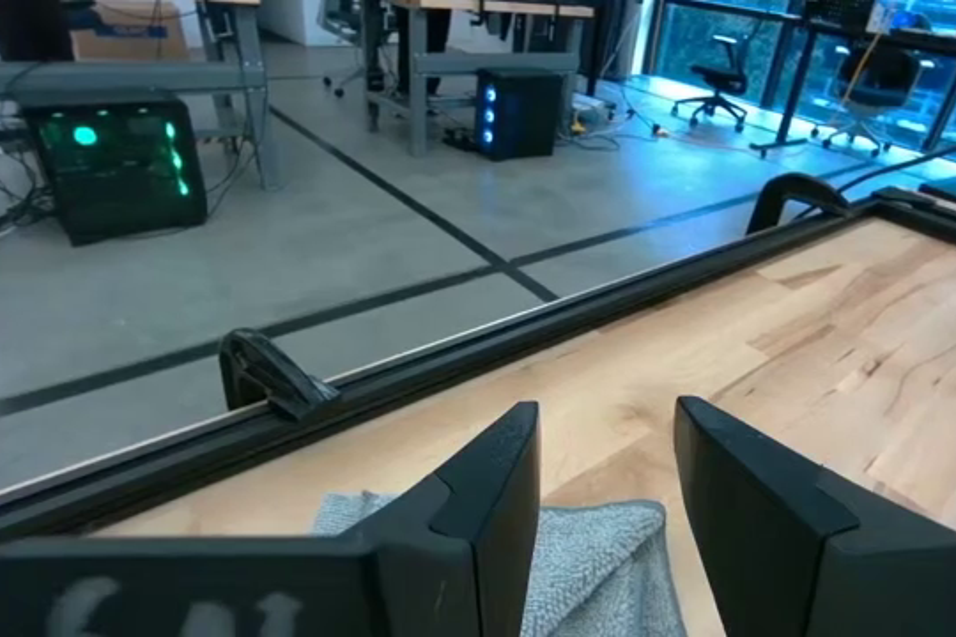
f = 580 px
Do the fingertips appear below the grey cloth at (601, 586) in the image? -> No.
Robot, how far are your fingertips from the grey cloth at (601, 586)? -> From the fingertips, the distance to the grey cloth at (601, 586) comes to 14.2 cm.
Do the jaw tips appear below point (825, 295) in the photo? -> Yes.
